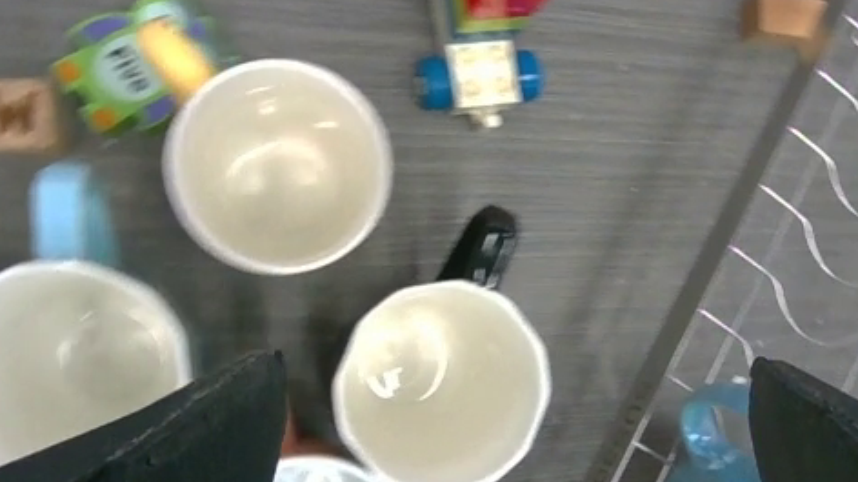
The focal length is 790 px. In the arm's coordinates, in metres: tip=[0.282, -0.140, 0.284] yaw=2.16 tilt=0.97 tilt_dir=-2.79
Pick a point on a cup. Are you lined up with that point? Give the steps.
Cup: pixel (440, 386)
Going straight down, the gripper lands at: (385, 342)
Offset right in the image ~ 0.026 m
Offset up in the image ~ -0.019 m
Image right, in the arm's axes = (cos(yaw), sin(yaw)) = (cos(2.16), sin(2.16)) = (-0.556, 0.831)
Image up, in the arm's axes = (-sin(yaw), cos(yaw)) = (-0.831, -0.556)
Move = offset right * image right + offset up * image up = 0.026 * (-0.556, 0.831) + (-0.019) * (-0.831, -0.556) = (0.001, 0.032) m
Target = tip + move = (0.282, -0.140) + (0.001, 0.032) = (0.283, -0.108) m
Length of the move = sqrt(0.001**2 + 0.032**2) = 0.032 m
Lined up (within 0.02 m)? 0.032 >= 0.02, so no
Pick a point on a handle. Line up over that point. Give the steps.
Handle: pixel (488, 241)
Going straight down, the gripper lands at: (385, 342)
Offset right in the image ~ 0.042 m
Offset up in the image ~ 0.042 m
Image right, in the arm's axes = (cos(yaw), sin(yaw)) = (cos(2.16), sin(2.16)) = (-0.556, 0.831)
Image up, in the arm's axes = (-sin(yaw), cos(yaw)) = (-0.831, -0.556)
Move = offset right * image right + offset up * image up = 0.042 * (-0.556, 0.831) + 0.042 * (-0.831, -0.556) = (-0.058, 0.012) m
Target = tip + move = (0.282, -0.140) + (-0.058, 0.012) = (0.224, -0.128) m
Length of the move = sqrt((-0.058)**2 + 0.012**2) = 0.059 m
Lined up before moving (within 0.02 m)? 0.059 >= 0.02, so no
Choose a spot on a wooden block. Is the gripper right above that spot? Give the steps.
Wooden block: pixel (11, 104)
Going straight down, the gripper lands at: (385, 342)
Offset right in the image ~ -0.150 m
Offset up in the image ~ 0.101 m
Image right, in the arm's axes = (cos(yaw), sin(yaw)) = (cos(2.16), sin(2.16)) = (-0.556, 0.831)
Image up, in the arm's axes = (-sin(yaw), cos(yaw)) = (-0.831, -0.556)
Move = offset right * image right + offset up * image up = -0.150 * (-0.556, 0.831) + 0.101 * (-0.831, -0.556) = (-0.001, -0.181) m
Target = tip + move = (0.282, -0.140) + (-0.001, -0.181) = (0.281, -0.321) m
Length of the move = sqrt((-0.001)**2 + (-0.181)**2) = 0.181 m
Lined up (within 0.02 m)? 0.181 >= 0.02, so no
